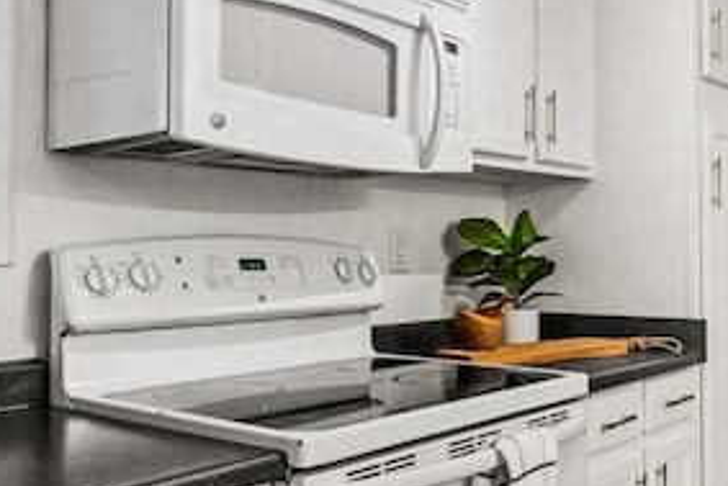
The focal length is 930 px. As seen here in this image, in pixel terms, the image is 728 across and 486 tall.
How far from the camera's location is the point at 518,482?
1.52 meters

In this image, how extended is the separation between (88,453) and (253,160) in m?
0.72

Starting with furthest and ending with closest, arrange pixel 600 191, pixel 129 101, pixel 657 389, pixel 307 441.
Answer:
pixel 600 191 → pixel 657 389 → pixel 129 101 → pixel 307 441

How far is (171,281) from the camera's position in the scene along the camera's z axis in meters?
1.80

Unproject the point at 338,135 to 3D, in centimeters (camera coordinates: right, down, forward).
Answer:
(-4, -20, 175)

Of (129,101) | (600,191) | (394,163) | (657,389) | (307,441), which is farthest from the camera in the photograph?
(600,191)

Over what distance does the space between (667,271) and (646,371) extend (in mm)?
447

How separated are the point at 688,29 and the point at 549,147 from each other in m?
0.51

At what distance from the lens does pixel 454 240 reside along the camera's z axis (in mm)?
2632

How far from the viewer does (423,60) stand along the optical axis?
190cm

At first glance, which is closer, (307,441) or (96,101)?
(307,441)

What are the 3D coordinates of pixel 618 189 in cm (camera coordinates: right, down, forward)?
(73, -15, 259)

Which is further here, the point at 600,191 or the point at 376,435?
the point at 600,191

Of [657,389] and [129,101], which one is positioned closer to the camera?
[129,101]

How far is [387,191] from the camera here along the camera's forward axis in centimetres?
242

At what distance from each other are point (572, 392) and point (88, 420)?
34.1 inches

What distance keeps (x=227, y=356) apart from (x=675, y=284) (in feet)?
4.16

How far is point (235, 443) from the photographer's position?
1.29 m

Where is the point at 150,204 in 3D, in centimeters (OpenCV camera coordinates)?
(-41, -8, 189)

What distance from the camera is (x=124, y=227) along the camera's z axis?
6.02ft

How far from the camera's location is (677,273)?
246cm

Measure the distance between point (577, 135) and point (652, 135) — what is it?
0.21 meters

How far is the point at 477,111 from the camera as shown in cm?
222
